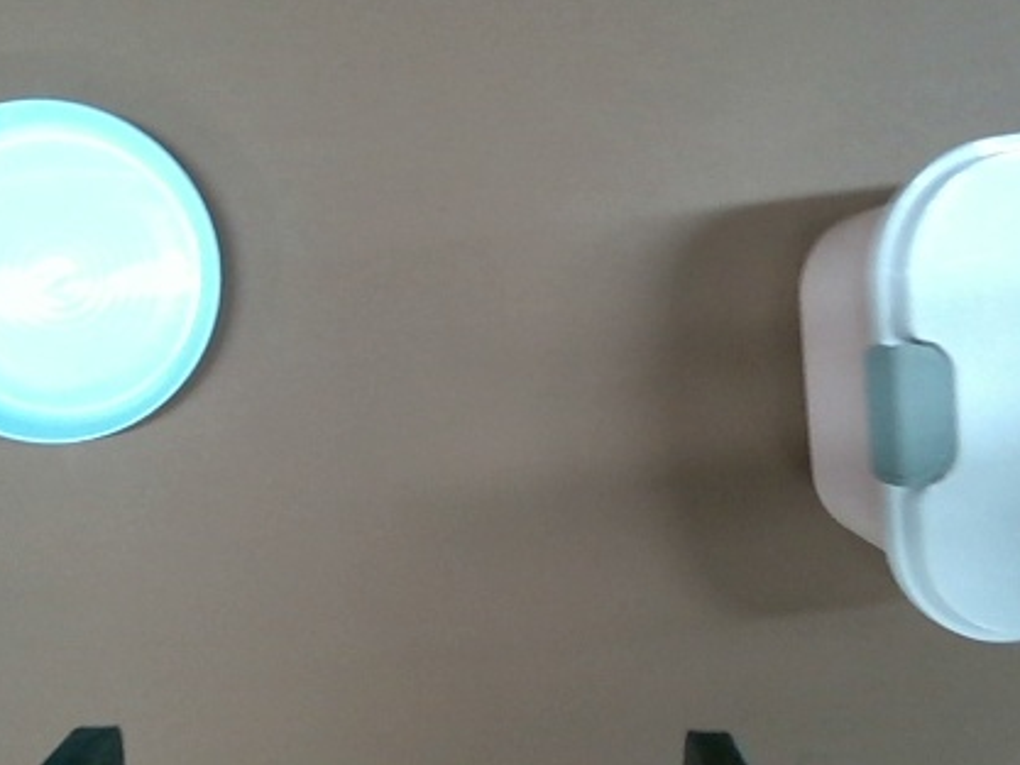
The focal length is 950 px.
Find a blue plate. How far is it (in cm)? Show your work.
Location: (45, 257)
Edge pixels: (44, 101), (44, 441)
Apparent size = 441 − 101 = 340 px
True size ≈ 18.4 cm
Depth = focal length × true size / apparent size = 950 × 18.4 / 340 = 51.4 cm
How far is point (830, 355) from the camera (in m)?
0.516
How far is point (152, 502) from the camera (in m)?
0.550
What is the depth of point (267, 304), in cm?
54.3
